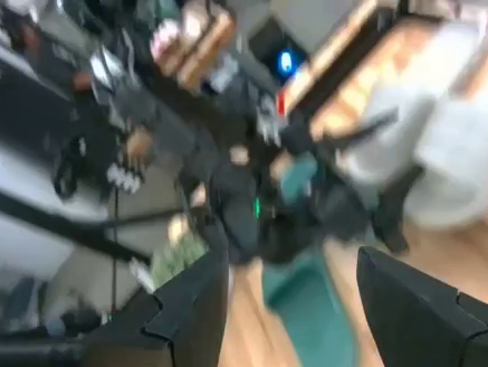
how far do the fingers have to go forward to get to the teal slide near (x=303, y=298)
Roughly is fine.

About 33 cm, forward only.

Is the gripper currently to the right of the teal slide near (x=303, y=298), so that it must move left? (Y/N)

N.

